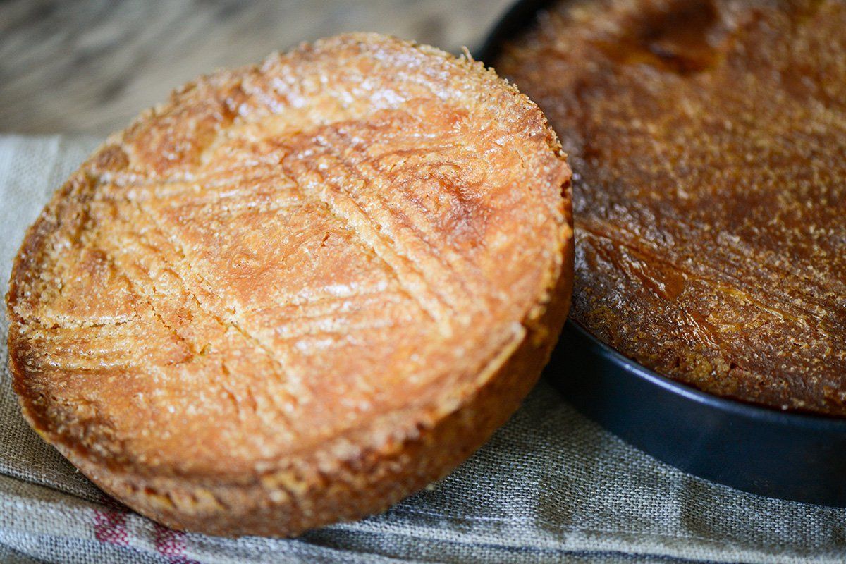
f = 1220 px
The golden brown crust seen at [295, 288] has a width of 155 millimeters.
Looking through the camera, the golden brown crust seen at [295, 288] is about 318 millimeters away.
